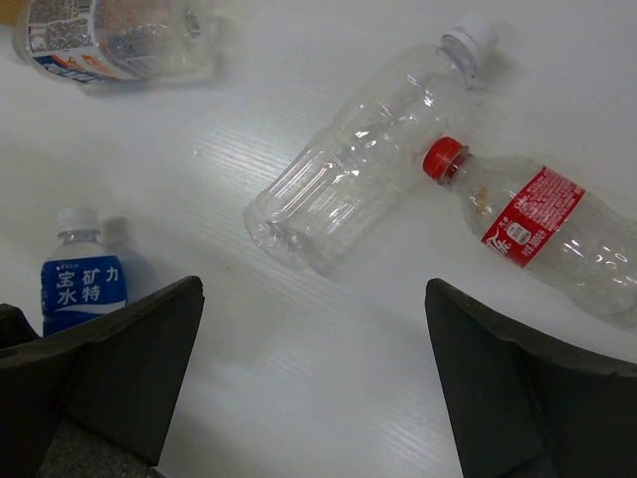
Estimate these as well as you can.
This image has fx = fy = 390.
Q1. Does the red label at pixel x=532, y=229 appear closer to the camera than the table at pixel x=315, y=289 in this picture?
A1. Yes.

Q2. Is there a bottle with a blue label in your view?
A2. Yes, there is a bottle with a blue label on the left.

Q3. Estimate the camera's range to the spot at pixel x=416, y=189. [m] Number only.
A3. 0.298

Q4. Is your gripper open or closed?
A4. Open

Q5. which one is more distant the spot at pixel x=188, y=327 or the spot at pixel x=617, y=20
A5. spot at pixel x=617, y=20

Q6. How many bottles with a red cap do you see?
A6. One

